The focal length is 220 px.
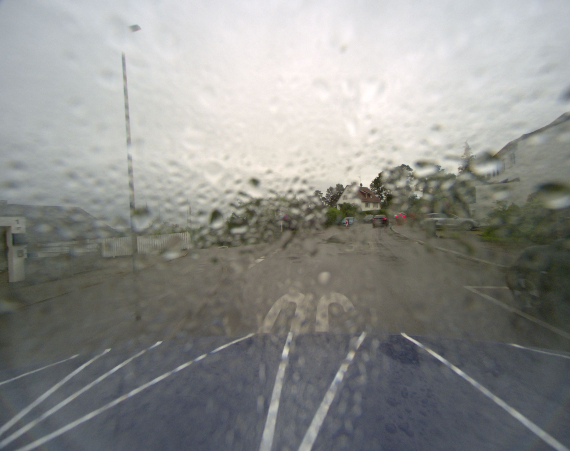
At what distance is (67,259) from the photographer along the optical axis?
784 cm

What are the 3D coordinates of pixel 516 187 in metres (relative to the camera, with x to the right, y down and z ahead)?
(20.82, -3.43, 18.96)

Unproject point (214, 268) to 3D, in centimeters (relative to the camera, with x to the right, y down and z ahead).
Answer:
(-255, 155, 812)

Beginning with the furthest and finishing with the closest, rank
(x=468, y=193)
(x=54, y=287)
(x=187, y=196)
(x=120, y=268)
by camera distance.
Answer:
(x=468, y=193) > (x=187, y=196) > (x=120, y=268) > (x=54, y=287)

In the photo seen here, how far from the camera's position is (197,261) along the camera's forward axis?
965 centimetres

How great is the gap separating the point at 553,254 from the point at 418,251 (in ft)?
24.4

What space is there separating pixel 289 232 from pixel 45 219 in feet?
58.3

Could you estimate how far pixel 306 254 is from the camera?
10.6m

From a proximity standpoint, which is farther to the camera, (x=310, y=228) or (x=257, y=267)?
(x=310, y=228)

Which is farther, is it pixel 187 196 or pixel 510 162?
pixel 510 162

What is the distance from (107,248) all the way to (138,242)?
1.51m

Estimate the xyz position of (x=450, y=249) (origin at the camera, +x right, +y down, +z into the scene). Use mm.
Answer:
(7245, 1066, 9367)

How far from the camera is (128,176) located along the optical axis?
704 centimetres

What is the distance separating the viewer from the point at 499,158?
23323mm

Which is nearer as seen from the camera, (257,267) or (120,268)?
(257,267)

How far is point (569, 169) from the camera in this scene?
17.2 m

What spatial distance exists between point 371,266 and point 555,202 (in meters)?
14.5

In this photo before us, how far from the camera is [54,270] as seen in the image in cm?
789

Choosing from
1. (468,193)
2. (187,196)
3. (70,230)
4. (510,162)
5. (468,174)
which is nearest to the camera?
(187,196)

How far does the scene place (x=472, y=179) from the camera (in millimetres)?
25243

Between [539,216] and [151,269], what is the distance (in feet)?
52.0

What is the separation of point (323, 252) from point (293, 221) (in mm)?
11139

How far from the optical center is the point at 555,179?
57.9 ft
